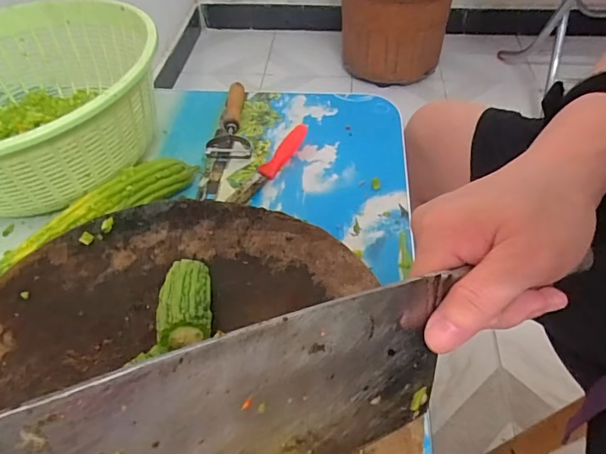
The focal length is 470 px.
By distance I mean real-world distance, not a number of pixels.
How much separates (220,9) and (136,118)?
4.047ft

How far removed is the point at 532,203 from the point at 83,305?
0.319 metres

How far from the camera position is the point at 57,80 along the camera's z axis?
59.4 cm

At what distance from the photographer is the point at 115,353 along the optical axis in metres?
0.332

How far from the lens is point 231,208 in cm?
42.3

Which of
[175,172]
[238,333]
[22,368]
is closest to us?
[238,333]

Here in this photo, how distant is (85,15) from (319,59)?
40.32 inches

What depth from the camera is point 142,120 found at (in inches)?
18.98

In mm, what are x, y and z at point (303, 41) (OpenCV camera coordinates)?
(1, -625, 1567)

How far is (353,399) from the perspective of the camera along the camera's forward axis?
21.7cm

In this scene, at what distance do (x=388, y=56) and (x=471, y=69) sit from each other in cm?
29.6

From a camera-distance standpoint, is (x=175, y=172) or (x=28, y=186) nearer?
(x=28, y=186)

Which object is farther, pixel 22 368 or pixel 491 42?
pixel 491 42

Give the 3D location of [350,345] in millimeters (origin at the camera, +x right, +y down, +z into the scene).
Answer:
(21, 51, 202)

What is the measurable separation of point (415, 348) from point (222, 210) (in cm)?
24.3

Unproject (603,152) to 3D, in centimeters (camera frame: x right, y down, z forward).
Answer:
(14.8, -3.7, 22.8)

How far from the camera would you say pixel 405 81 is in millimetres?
1384

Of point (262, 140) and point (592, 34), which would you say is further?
point (592, 34)

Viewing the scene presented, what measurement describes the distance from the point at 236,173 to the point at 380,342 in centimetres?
34.7

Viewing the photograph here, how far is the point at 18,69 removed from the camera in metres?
0.569

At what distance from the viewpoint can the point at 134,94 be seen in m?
0.453

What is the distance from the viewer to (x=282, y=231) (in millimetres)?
402

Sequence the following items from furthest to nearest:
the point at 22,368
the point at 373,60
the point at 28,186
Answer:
1. the point at 373,60
2. the point at 28,186
3. the point at 22,368
